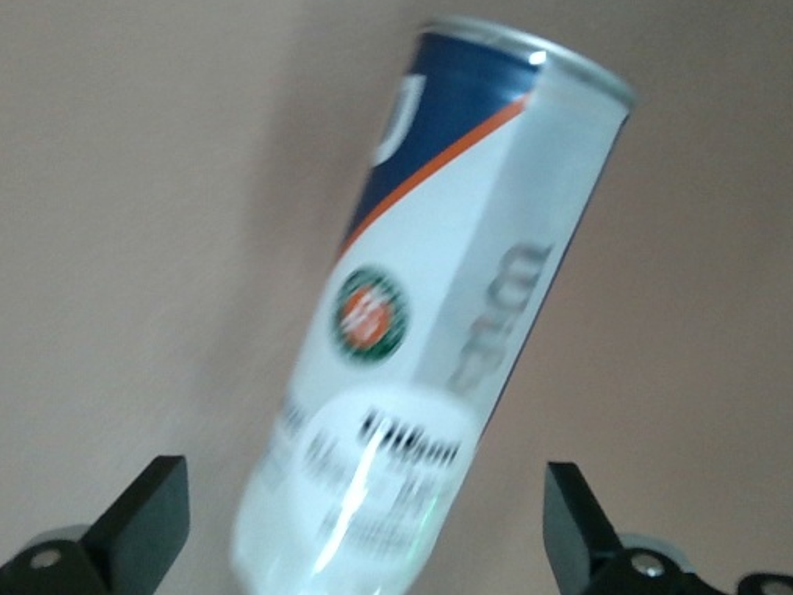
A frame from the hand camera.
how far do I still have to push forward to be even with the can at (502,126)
13 millimetres

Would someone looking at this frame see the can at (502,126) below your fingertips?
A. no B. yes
A. no

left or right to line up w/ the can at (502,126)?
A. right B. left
A. right

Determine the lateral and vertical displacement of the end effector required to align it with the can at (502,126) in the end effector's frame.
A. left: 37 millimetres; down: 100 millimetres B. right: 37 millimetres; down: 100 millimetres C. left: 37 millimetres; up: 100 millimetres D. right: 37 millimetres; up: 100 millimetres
D. right: 37 millimetres; up: 100 millimetres

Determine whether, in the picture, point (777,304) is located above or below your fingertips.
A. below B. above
B. above

